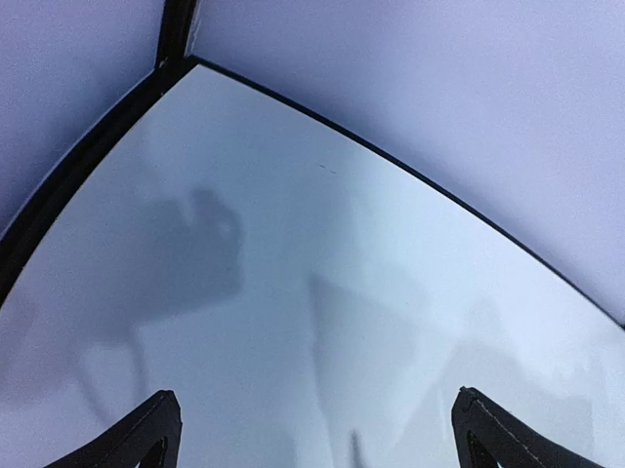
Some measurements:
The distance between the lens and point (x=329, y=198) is 346 millimetres.
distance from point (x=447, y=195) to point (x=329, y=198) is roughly 233 millimetres
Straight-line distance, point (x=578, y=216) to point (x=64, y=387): 686 millimetres.
